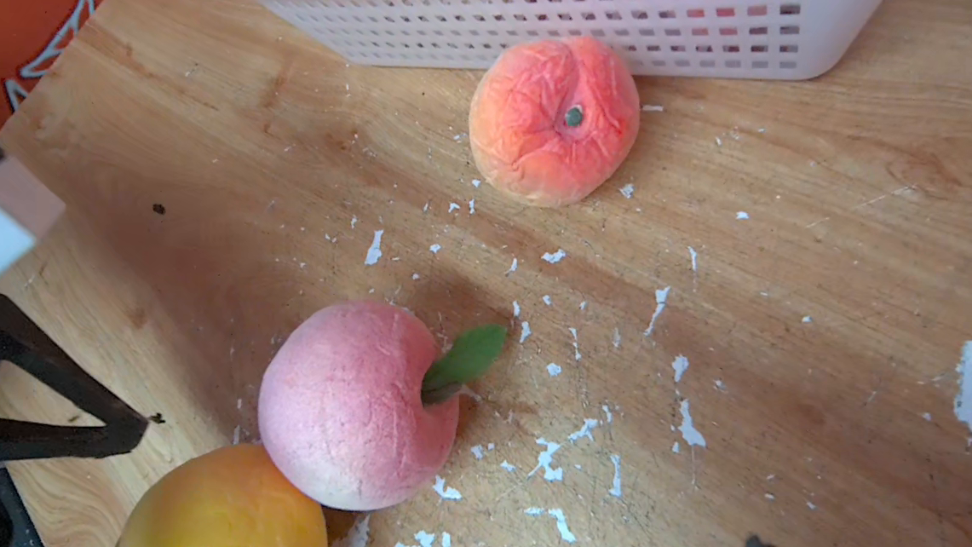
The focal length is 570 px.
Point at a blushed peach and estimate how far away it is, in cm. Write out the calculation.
Location: (554, 104)
Opposite edges: (470, 139), (639, 105)
Size in the image = √((639 - 470)² + (139 - 105)²) = 172 px
Real size ≈ 7.0 cm
Depth = focal length × real size / size in the image = 570 × 7.0 / 172 = 23.2 cm
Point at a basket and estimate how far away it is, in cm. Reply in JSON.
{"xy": [752, 1], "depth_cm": 19.9}
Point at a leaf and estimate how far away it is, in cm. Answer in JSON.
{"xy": [474, 353], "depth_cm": 23.1}
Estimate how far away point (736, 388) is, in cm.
21.5
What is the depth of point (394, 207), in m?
0.317
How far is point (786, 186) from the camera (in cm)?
23.8
